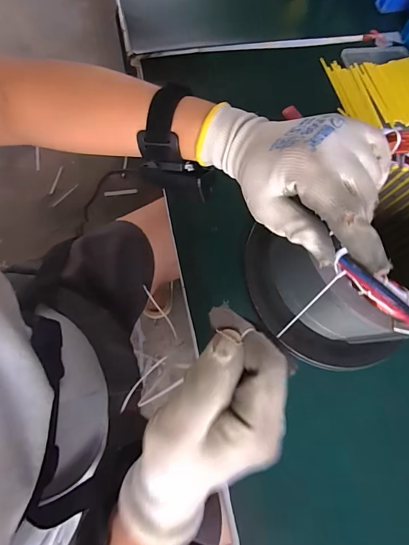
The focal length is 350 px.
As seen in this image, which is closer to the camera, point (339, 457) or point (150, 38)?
point (339, 457)

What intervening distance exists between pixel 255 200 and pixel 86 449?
1.091ft

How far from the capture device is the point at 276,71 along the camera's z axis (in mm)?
484

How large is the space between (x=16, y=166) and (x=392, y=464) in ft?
4.444

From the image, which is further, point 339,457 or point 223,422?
point 339,457

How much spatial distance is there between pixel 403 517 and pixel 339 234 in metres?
0.307

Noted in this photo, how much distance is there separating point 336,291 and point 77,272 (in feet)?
1.355

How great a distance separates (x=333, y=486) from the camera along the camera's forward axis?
38.4 cm

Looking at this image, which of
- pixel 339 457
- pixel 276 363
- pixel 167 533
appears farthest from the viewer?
pixel 339 457

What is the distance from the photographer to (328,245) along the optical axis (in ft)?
0.708

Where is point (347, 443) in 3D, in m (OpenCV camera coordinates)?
(0.151, 0.163, 0.399)

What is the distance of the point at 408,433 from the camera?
1.267ft

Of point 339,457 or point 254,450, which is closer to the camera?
point 254,450

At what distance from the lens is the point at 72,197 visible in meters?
1.237

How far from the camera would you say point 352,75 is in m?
0.459

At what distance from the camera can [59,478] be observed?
15.47 inches

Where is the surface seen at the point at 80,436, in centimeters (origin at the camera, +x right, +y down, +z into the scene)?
(-12.2, 15.2, 41.6)

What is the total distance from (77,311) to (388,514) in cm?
40.9

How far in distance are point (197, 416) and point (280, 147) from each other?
0.160 metres

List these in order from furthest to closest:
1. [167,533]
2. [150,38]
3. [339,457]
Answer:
[150,38], [339,457], [167,533]

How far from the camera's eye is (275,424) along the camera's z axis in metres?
0.200

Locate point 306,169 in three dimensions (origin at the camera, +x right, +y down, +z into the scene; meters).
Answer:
(0.062, -0.066, 0.197)

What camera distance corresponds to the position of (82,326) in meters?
0.502
